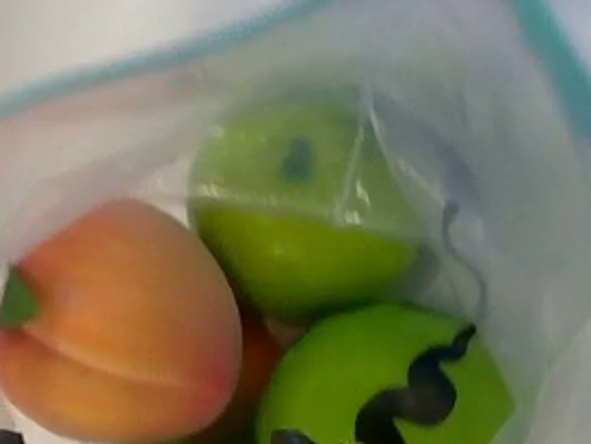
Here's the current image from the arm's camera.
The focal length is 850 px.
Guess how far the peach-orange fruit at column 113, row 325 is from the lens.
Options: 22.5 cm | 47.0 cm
22.5 cm
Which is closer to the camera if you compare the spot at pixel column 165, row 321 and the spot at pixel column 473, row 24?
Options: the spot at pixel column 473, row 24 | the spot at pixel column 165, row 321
the spot at pixel column 165, row 321
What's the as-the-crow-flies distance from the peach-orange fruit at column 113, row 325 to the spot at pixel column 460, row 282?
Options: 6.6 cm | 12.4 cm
12.4 cm
